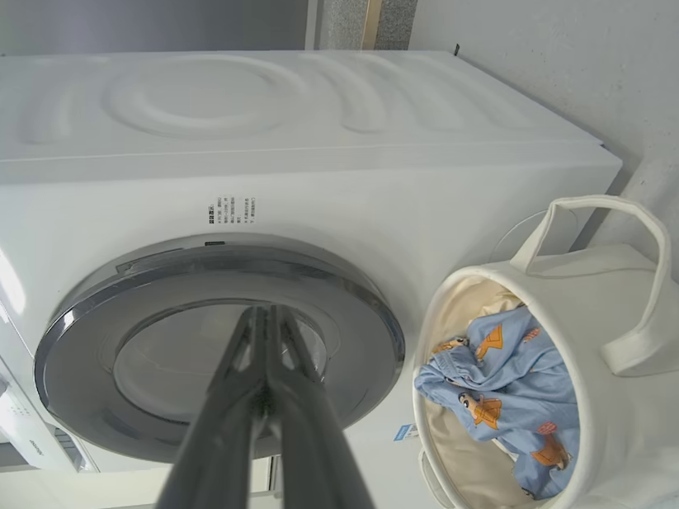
The straight-line distance between the door @ (x=89, y=359) and the surface at (x=391, y=339) is 15 inches.
The camera is separated from the door @ (x=89, y=359) by 18 inches.
As the crow flies, the surface at (x=462, y=307) to the surface at (x=620, y=505) is 10 inches.
From the camera's viewpoint, the closer of the surface at (x=496, y=93) and the surface at (x=530, y=248) is the surface at (x=530, y=248).
Measured from the camera, the farther of the surface at (x=587, y=469) and the surface at (x=184, y=348) is the surface at (x=184, y=348).
The surface at (x=391, y=339) has a depth from the camera of 21 inches.
The segment joining the surface at (x=496, y=93) and the surface at (x=184, y=348) has a length of 23 inches.
In this image, the depth of the surface at (x=620, y=505) is roughly 18 inches.
